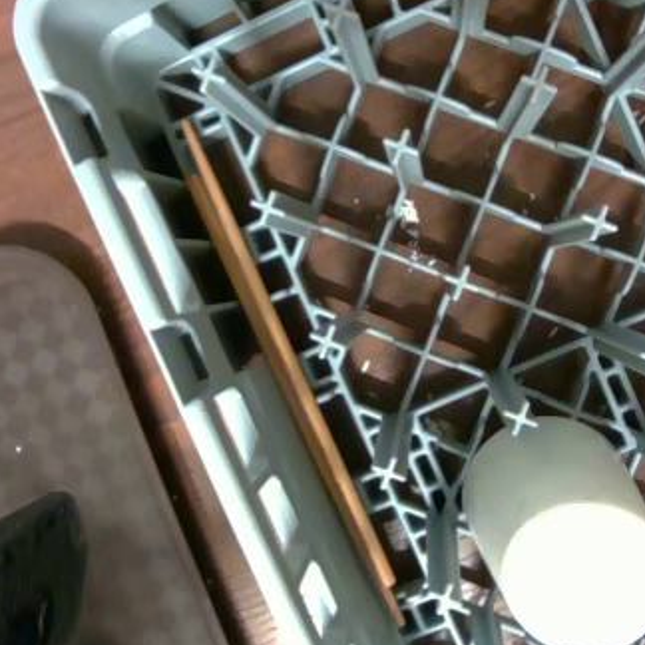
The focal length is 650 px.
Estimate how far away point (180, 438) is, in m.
0.34
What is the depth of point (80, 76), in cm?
25.1
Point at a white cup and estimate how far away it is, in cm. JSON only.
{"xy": [572, 550], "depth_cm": 22.0}
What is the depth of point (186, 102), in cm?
32.0
